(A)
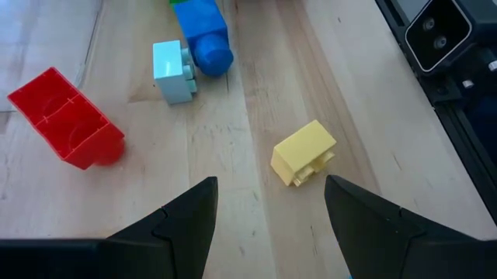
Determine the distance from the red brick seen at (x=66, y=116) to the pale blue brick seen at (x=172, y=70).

Approximately 6.9 cm

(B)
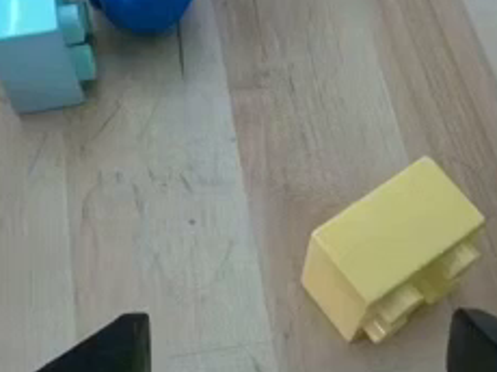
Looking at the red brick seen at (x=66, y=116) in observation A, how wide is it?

Approximately 3.2 cm

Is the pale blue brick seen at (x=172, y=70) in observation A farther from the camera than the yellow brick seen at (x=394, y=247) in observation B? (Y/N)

Y

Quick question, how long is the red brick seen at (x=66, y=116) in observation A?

Approximately 6.9 cm

